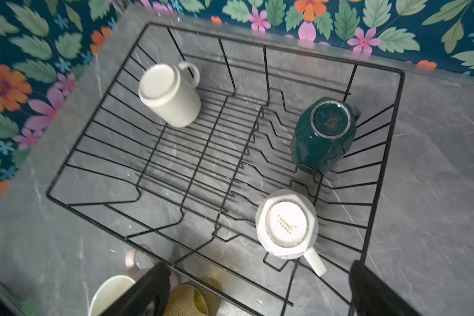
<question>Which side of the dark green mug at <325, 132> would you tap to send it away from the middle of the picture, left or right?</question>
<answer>Left</answer>
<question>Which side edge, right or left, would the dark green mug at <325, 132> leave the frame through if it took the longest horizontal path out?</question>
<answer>Left</answer>
